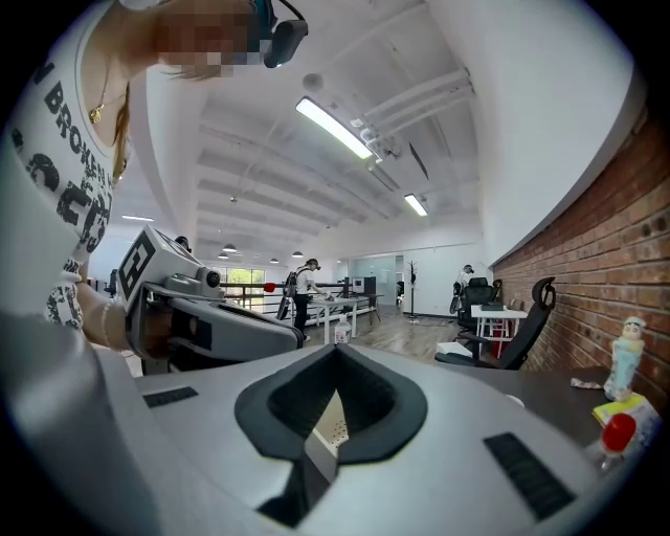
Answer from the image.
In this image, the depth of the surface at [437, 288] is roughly 421.1 cm.
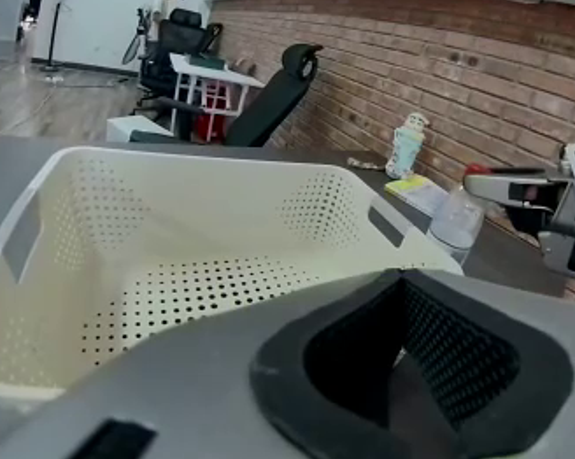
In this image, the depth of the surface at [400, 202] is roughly 65.9 cm.
